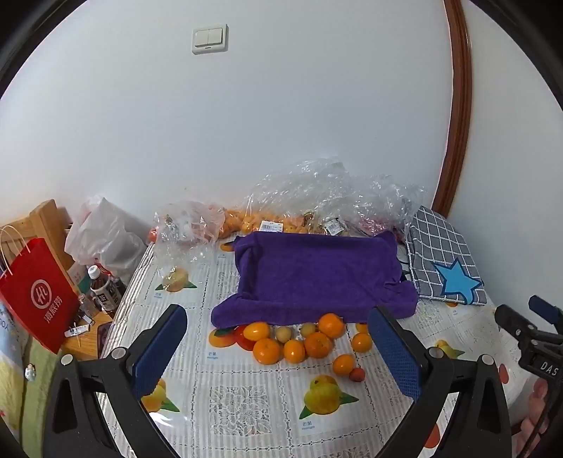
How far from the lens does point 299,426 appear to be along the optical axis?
0.20m

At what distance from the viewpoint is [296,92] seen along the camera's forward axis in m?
0.45

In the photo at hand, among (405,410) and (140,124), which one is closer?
(405,410)

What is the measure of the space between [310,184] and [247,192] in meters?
0.17

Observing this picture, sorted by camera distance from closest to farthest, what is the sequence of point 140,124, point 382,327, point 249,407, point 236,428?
point 382,327 → point 236,428 → point 249,407 → point 140,124

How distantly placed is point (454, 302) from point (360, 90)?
588 millimetres

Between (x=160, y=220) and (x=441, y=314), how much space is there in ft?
2.15

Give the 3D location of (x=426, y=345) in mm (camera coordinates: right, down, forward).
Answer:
(269, 182, 294)

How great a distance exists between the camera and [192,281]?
0.41m

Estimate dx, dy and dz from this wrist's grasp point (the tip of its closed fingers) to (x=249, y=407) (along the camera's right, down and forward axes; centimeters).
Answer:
(-3.7, 17.8, 9.2)

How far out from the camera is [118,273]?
485mm

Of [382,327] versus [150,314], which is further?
[150,314]

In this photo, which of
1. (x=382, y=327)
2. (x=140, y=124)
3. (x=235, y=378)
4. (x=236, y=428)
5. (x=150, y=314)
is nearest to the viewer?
(x=382, y=327)

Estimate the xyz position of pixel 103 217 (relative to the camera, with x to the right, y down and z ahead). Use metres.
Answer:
(-0.447, -0.068, 0.418)

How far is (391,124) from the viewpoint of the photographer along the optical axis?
0.51 meters

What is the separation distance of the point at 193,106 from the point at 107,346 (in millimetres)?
567

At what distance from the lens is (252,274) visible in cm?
41.5

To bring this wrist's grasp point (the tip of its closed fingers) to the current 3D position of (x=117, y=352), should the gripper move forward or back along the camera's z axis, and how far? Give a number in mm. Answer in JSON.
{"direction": "back", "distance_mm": 72}

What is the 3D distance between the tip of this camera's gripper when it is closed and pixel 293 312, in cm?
21.9

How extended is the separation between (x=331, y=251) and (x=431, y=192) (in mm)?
523

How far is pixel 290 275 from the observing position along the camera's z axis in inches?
17.09

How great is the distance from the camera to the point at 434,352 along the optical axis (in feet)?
0.20

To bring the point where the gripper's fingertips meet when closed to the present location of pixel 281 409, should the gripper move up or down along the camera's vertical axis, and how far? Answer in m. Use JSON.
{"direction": "down", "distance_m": 0.181}

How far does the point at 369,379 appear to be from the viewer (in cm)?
25.7

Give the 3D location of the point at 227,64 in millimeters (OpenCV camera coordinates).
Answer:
(-127, -446, 389)

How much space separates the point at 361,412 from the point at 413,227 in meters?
0.46

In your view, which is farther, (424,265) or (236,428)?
(424,265)
